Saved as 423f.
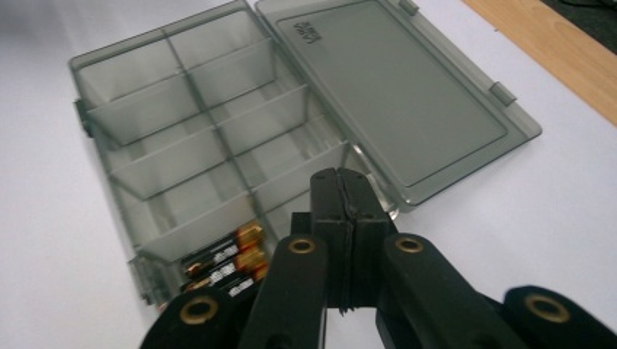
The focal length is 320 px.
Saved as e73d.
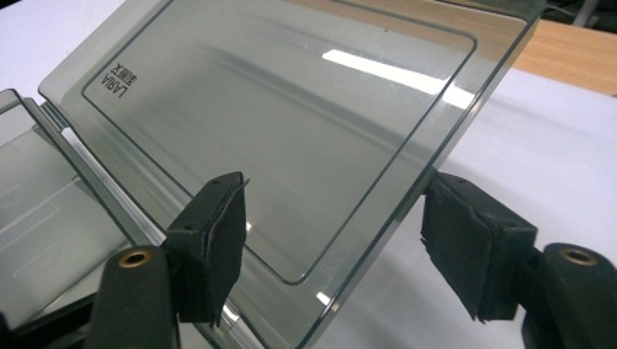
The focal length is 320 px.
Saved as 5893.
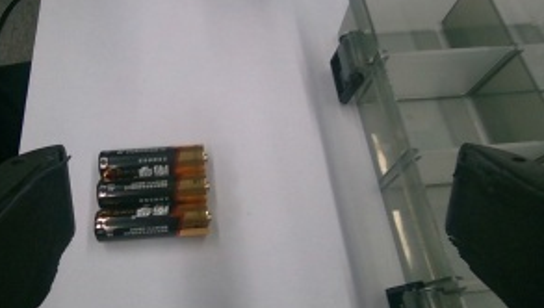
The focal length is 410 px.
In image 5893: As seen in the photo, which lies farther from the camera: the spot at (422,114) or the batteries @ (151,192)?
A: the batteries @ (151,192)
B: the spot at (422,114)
B
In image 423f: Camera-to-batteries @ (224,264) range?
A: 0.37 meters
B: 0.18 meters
B
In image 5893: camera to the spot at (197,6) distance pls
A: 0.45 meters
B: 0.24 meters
B
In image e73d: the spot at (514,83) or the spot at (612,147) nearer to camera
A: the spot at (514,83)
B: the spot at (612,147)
B
